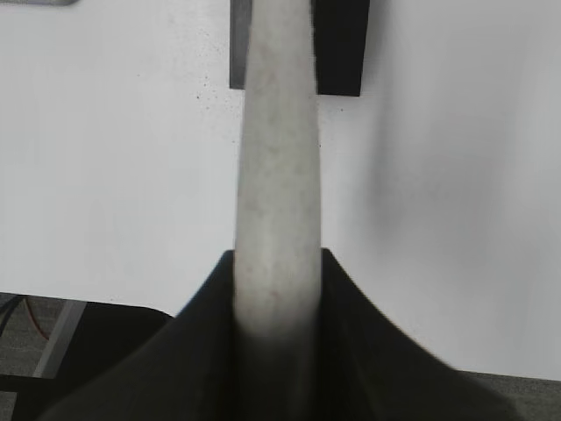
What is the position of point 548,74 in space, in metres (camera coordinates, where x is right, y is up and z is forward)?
(0.149, 0.067, 0.242)

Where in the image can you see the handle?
(276, 167)

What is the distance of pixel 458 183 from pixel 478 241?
0.042m

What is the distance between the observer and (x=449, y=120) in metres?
0.255

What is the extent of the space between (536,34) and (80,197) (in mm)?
295

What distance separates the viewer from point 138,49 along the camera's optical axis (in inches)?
10.23

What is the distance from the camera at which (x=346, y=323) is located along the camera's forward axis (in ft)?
0.266

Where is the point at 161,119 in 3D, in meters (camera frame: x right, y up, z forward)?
(-0.076, 0.047, 0.272)

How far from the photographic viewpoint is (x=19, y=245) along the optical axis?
0.310 meters

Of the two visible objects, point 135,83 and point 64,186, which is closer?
point 135,83

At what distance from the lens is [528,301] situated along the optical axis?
287mm

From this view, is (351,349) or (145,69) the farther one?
(145,69)

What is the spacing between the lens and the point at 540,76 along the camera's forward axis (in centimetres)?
24.3

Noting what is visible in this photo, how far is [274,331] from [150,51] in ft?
0.730

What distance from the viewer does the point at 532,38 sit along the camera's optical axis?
0.777 feet

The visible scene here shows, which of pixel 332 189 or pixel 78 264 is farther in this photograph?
pixel 78 264

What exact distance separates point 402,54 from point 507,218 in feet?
0.399

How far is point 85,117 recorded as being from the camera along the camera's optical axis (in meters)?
0.276

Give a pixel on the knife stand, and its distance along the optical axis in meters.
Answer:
[341,45], 0.243 meters
